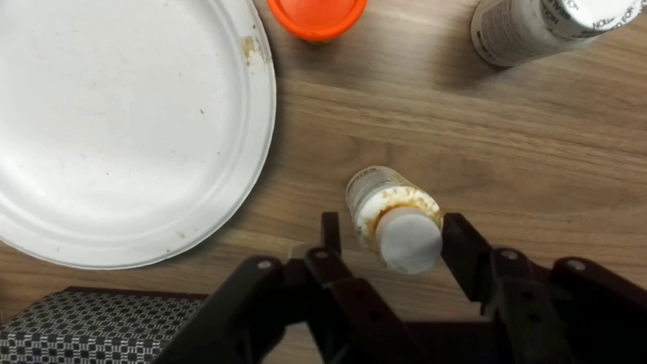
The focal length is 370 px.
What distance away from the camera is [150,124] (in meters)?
0.238

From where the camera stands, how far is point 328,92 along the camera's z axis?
23.6 centimetres

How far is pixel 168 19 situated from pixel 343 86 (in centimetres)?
11.4

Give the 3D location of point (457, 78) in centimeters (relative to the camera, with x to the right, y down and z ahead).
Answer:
(8.4, -6.7, 23.5)

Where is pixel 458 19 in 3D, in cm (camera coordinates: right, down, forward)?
(8.2, -10.1, 22.8)

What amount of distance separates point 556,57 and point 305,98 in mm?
160

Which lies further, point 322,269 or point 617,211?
point 617,211

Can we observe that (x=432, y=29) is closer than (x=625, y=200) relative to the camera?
Yes

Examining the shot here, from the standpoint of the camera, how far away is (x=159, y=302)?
0.784ft

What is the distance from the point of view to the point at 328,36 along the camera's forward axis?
17.8 cm

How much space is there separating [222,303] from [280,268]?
0.023 metres

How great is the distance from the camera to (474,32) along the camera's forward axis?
0.222 meters

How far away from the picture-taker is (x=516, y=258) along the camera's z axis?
123mm

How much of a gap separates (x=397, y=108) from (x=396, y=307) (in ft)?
0.458

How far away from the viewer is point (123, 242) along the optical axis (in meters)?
0.238

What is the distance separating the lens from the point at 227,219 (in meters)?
0.233

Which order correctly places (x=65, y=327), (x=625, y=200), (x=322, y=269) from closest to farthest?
(x=322, y=269), (x=65, y=327), (x=625, y=200)

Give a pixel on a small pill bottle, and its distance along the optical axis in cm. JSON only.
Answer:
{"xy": [371, 189], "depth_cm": 18.3}
